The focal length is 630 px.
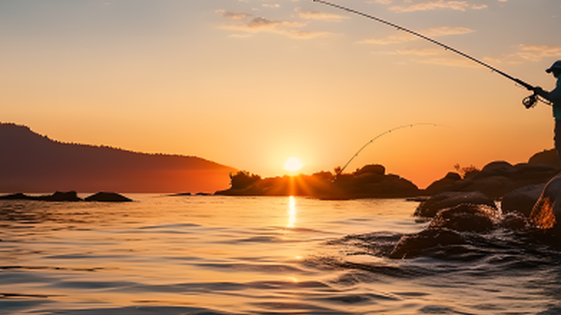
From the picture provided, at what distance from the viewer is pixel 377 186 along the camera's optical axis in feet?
208

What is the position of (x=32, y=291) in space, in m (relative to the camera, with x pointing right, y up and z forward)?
(-2.58, -1.40, 6.61)

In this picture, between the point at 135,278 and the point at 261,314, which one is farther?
the point at 135,278

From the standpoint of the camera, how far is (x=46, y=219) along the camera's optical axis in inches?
826

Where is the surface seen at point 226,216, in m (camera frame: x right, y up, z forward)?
(-1.99, -2.23, 23.52)

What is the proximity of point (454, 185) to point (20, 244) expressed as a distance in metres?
44.6

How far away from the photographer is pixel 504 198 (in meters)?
18.1

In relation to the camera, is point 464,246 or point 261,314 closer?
point 261,314

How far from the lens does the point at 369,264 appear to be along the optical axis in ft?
29.7

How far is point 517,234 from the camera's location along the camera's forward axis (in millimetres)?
12362

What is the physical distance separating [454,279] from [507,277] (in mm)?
816

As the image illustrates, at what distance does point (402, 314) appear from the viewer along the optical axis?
17.7 feet

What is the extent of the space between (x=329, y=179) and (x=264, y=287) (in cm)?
6039

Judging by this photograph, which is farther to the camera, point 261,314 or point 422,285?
point 422,285

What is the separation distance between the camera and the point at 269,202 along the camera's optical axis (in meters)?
45.3

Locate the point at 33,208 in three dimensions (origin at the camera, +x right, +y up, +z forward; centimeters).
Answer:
(-1208, -252, 3132)

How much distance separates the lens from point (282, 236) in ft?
47.1

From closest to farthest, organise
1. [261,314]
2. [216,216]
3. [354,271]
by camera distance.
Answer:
[261,314], [354,271], [216,216]

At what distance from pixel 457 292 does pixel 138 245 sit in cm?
706

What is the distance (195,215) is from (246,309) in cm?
1896

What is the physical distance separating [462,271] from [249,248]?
4442 millimetres

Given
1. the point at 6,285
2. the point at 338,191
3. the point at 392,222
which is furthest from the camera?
the point at 338,191

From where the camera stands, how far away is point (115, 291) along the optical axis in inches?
261
